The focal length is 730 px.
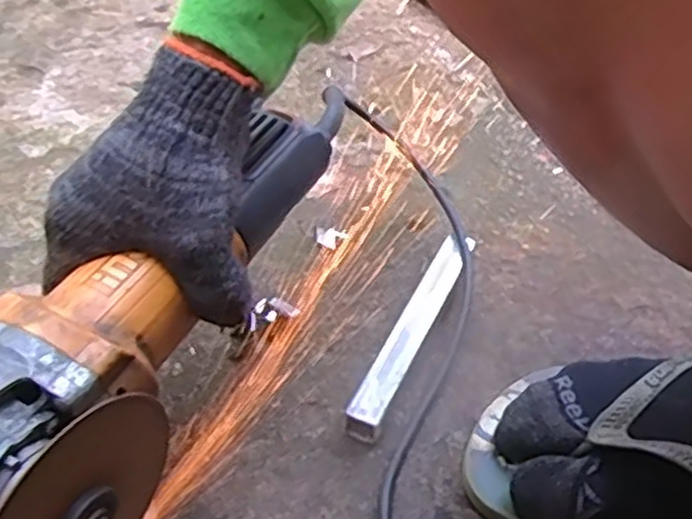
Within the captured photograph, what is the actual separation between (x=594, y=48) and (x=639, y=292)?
379 mm

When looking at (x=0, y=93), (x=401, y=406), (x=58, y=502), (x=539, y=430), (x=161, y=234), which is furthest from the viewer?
(x=0, y=93)

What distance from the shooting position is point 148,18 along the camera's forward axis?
0.74 meters

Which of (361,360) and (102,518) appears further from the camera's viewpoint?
(361,360)

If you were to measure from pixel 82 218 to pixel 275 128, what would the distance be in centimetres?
11.9

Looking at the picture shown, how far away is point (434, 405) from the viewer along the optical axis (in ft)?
1.40

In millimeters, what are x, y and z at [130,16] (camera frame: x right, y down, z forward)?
(-208, -234, 740)

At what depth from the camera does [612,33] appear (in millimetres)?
151

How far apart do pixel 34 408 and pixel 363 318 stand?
0.23 metres

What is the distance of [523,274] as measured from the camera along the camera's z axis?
0.51 m

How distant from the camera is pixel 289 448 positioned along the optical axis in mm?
407

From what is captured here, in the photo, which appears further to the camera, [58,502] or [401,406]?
[401,406]

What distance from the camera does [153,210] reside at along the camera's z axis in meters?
0.32

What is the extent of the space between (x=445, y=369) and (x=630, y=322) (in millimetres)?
136

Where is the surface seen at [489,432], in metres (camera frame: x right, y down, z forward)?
(0.080, 0.097, 0.399)

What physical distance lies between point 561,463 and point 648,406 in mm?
59

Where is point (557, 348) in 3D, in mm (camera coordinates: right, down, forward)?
(136, 57, 459)

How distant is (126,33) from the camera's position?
2.357 ft

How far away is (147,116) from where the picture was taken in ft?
1.08

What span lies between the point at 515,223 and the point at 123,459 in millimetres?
347

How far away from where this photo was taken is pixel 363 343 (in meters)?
0.46

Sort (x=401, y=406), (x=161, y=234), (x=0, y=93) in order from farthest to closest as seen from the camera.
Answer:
1. (x=0, y=93)
2. (x=401, y=406)
3. (x=161, y=234)
